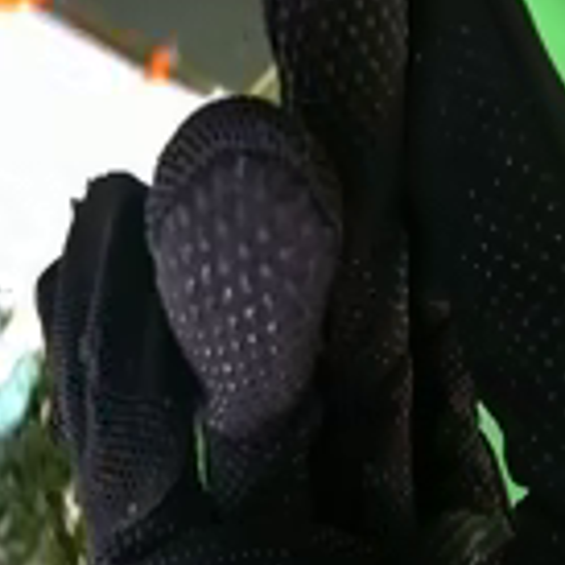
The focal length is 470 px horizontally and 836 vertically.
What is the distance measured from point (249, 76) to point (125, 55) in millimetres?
115

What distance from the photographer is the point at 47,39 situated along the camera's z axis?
0.457 ft

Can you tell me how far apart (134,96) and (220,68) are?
54 millimetres

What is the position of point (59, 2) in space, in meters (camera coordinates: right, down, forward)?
(-0.062, -0.044, 0.130)

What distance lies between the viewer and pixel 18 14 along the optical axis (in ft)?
0.41

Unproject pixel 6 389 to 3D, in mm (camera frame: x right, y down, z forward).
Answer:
(-174, 37, 308)

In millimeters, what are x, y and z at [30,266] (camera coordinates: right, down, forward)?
(-136, -6, 261)

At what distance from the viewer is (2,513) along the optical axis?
278.6cm

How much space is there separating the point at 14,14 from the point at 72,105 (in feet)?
0.17

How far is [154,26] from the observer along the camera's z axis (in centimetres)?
17.2

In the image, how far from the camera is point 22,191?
19.8 centimetres

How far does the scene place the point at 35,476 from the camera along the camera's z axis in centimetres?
281.2

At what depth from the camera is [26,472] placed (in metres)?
2.79

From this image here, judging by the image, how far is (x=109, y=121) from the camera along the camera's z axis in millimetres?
201

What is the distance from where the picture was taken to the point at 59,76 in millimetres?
157
